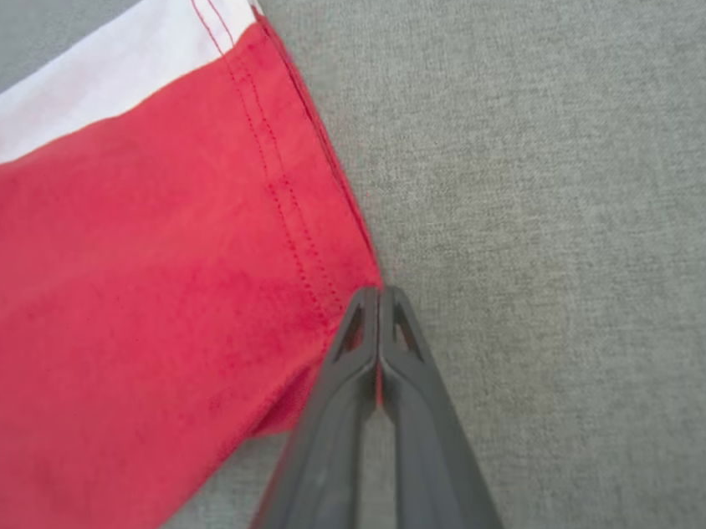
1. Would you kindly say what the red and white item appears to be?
A piece of fabric or clothing
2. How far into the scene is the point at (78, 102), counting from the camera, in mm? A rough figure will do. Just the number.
148
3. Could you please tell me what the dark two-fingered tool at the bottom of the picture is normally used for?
Gripping and picking things up
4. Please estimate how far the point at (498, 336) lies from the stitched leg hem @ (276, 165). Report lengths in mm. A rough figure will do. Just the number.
76
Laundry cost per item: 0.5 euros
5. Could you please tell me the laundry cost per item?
0.5 euros
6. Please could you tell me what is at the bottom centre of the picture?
A robot gripper's fingers
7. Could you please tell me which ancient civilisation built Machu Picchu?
The Inca
